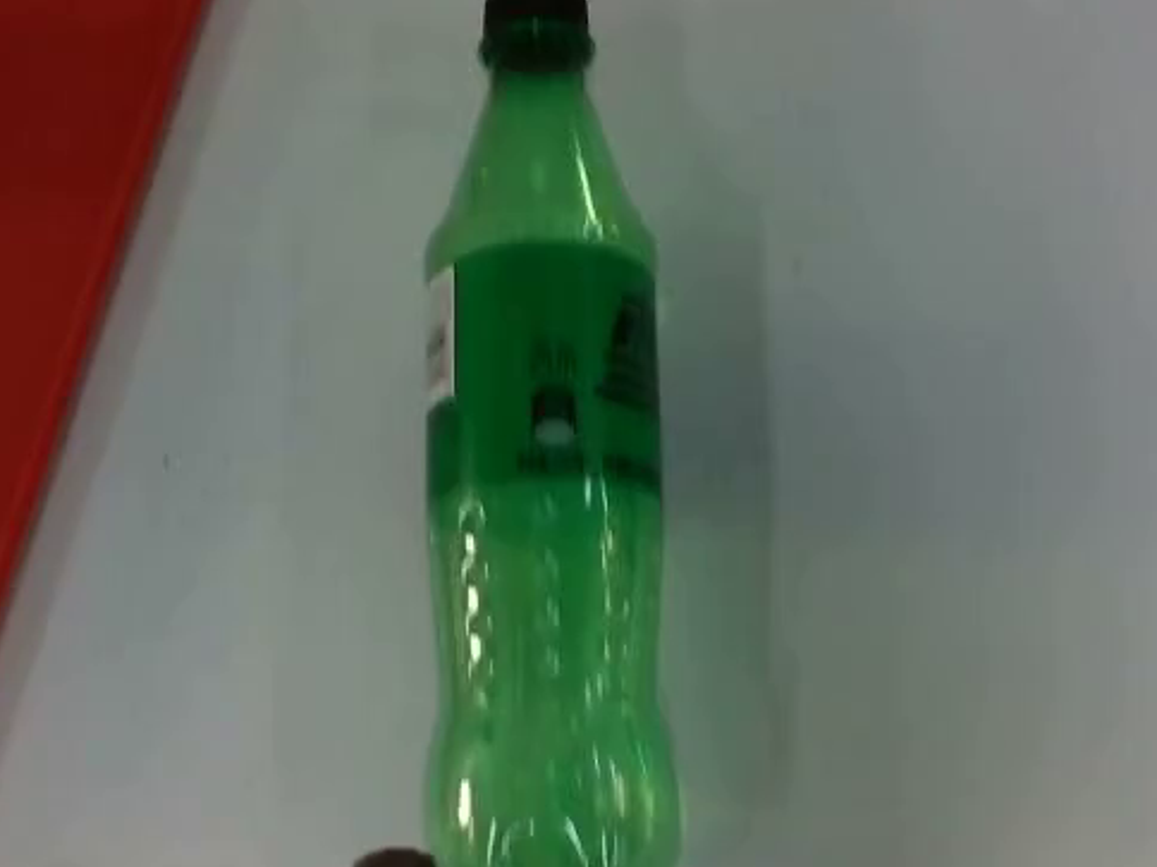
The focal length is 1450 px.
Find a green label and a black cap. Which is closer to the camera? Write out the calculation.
Green label: at (541, 342), depth ≈ 35.1 cm
Black cap: at (536, 10), depth ≈ 39.5 cm
Depths: 35.1 < 39.5
Closer to the camera: green label
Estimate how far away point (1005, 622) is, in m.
0.383
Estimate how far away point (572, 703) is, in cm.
33.5
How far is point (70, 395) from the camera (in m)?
0.423
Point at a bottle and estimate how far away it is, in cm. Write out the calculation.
Location: (551, 779)
Opposite edges: (429, 440), (659, 439)
Size in the image = √((659 - 429)² + (440 - 439)²) = 230 px
Physical size ≈ 5.7 cm
Distance from the camera = focal length · physical size / size in the image = 1450 · 5.7 / 230 = 35.9 cm
